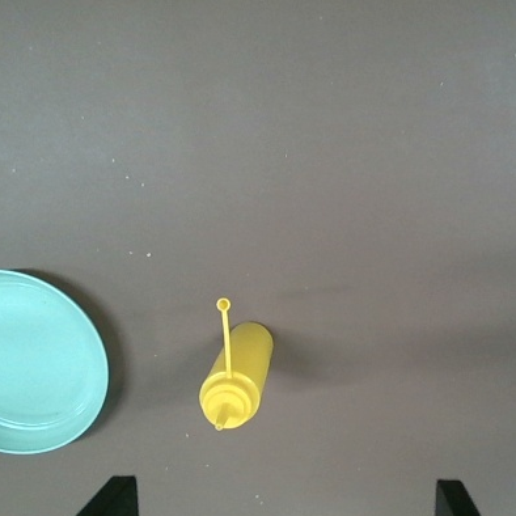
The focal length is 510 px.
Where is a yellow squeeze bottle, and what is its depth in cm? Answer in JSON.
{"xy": [233, 388], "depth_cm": 38.7}
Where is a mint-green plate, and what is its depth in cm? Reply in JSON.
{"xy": [5, 355], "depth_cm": 52.6}
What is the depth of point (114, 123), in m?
0.477
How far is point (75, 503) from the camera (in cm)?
57.9
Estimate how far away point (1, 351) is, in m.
0.525
